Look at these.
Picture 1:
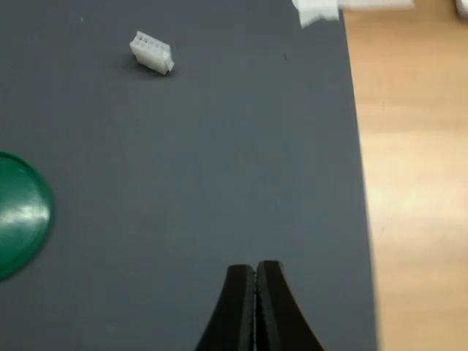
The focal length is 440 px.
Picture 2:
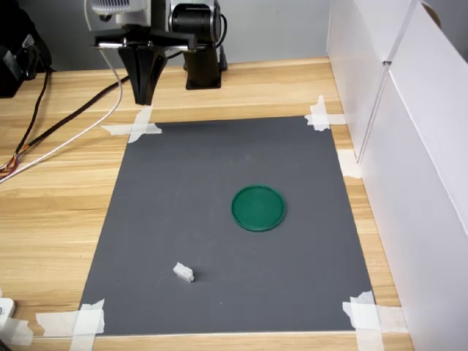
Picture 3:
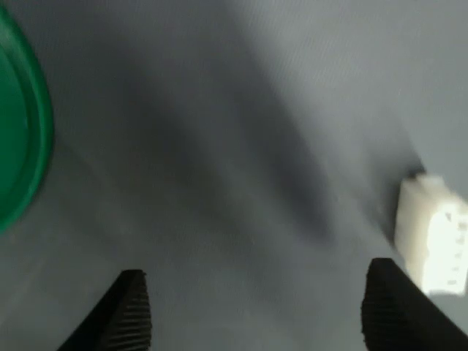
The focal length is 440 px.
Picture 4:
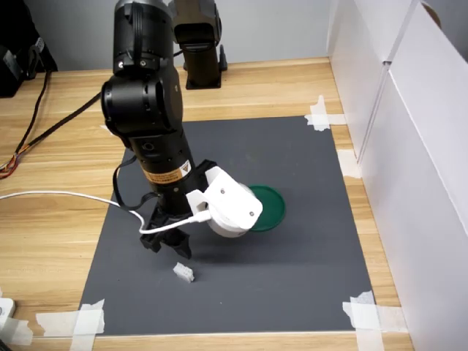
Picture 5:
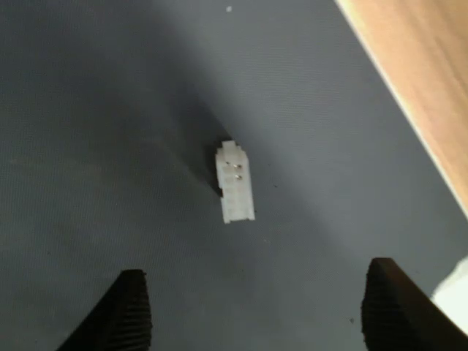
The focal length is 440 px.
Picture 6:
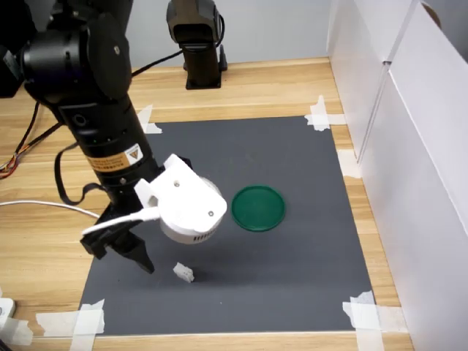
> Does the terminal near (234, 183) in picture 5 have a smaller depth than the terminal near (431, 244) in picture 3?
No
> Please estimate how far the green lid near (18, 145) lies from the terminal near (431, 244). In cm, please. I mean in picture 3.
11.5
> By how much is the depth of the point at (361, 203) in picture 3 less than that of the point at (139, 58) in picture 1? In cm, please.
17.9
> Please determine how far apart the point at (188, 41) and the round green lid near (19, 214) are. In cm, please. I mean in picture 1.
16.9
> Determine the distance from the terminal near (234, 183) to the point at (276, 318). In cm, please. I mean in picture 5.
8.3
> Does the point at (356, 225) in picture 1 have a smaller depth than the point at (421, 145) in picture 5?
No
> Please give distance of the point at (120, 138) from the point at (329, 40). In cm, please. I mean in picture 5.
9.4
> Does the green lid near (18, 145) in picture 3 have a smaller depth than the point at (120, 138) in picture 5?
Yes
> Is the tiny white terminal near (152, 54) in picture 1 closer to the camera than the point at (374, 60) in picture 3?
No
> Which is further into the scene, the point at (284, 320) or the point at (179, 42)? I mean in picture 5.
point at (284, 320)
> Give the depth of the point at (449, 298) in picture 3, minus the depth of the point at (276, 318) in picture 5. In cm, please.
-6.2
